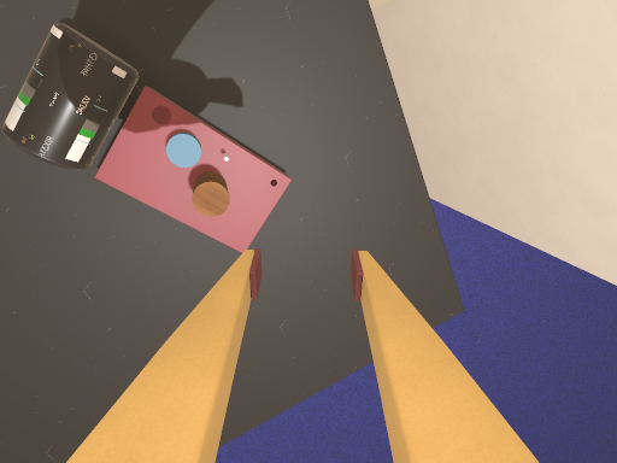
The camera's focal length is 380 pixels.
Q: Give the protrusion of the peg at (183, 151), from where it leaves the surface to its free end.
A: about 2.0 centimeters
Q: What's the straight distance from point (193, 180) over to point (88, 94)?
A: about 12.2 centimeters
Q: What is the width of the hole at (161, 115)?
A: about 1.8 centimeters
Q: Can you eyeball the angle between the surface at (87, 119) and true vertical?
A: about 52 deg
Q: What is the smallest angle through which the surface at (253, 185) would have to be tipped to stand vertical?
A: about 90 deg
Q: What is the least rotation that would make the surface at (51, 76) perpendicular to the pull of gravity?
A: about 23 deg
